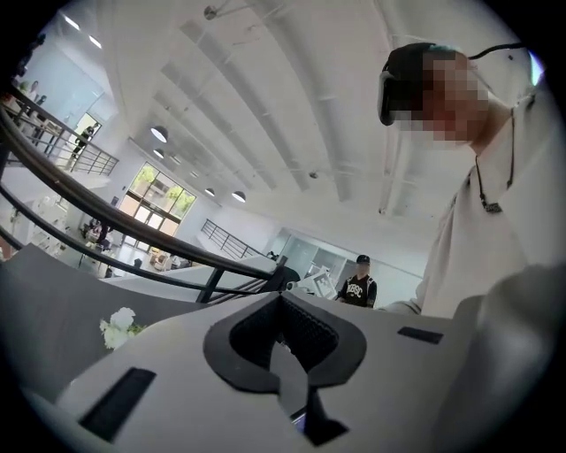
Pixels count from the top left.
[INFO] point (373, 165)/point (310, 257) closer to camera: point (373, 165)
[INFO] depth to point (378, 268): 296cm
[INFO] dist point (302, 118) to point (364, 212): 271cm
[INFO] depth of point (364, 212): 319cm
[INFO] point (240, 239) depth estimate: 508cm
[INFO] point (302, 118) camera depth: 208cm
